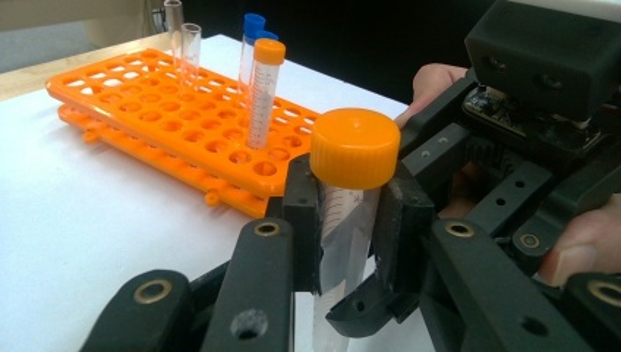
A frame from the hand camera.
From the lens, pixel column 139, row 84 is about 30.4 centimeters away.
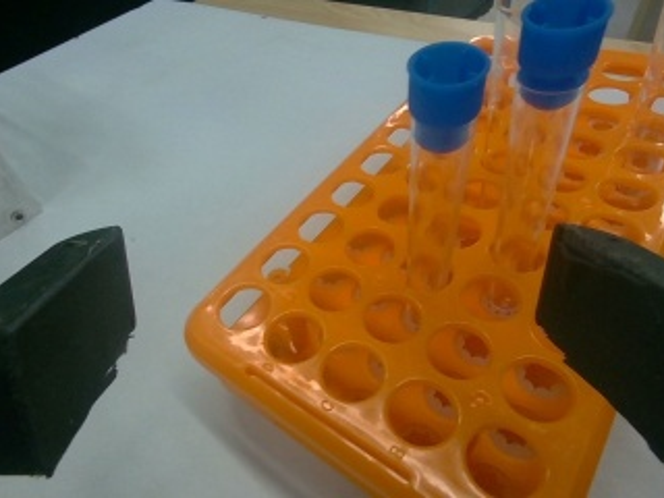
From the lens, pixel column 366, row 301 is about 15.1 centimeters away.
